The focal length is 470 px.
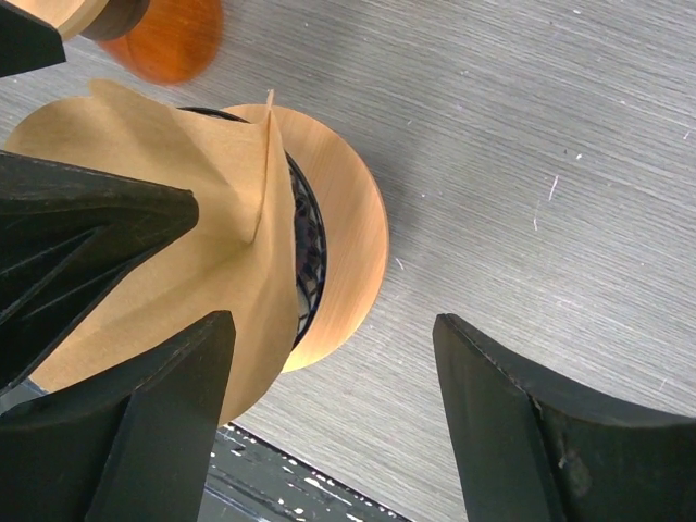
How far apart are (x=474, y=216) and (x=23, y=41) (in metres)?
0.264

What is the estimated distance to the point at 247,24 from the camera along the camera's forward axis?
344 mm

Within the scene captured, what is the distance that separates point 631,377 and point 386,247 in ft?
0.744

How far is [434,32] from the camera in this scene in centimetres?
31.9

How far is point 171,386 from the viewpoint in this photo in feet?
0.319

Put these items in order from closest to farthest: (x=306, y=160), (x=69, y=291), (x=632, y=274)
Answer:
(x=69, y=291), (x=306, y=160), (x=632, y=274)

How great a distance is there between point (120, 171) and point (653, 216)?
1.021 feet

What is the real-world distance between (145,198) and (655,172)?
12.15 inches

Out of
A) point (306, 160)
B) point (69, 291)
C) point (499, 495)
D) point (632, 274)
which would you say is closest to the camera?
point (499, 495)

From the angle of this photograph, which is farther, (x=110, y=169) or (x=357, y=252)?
(x=357, y=252)

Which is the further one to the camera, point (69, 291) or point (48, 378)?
point (48, 378)

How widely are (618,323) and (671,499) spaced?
30.3 centimetres

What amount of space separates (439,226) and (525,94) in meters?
0.103

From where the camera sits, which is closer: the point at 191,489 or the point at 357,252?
the point at 191,489

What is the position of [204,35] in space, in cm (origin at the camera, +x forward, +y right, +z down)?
(33.8, -10.3, -16.3)

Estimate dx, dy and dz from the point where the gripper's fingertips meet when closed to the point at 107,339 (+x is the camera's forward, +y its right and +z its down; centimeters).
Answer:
(1.8, -8.1, 0.8)

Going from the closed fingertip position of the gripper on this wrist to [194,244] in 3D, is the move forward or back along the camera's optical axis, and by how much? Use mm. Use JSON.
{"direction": "forward", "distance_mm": 21}

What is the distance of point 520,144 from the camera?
316 mm

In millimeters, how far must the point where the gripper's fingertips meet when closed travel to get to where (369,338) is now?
205

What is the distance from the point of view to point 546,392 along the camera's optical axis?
8.3cm

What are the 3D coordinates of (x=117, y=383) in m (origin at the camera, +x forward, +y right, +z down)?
(0.087, -0.043, 0.023)

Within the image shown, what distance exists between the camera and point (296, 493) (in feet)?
1.226

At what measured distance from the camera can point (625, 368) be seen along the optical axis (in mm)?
317

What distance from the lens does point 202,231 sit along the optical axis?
0.168 m

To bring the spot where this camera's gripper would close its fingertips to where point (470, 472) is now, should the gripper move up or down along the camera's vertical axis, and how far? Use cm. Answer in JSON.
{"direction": "down", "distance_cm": 3.1}

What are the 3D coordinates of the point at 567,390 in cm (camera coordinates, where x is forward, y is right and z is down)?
(8.4, 3.9, 2.3)

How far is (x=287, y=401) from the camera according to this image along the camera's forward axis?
0.368 metres
